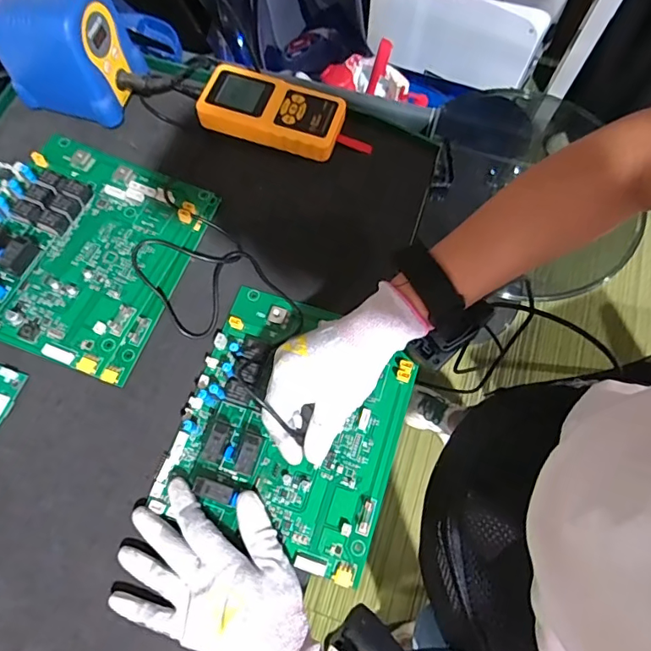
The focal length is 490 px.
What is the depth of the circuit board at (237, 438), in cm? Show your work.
Edge pixels: (252, 287), (161, 516)
True size ~ 19.8 cm
Size in pixels = sqrt((252 - 161)**2 + (516 - 287)**2) = 246 px
Depth = focal length * true size / size in pixels = 490 * 19.8 / 246 = 39.4 cm
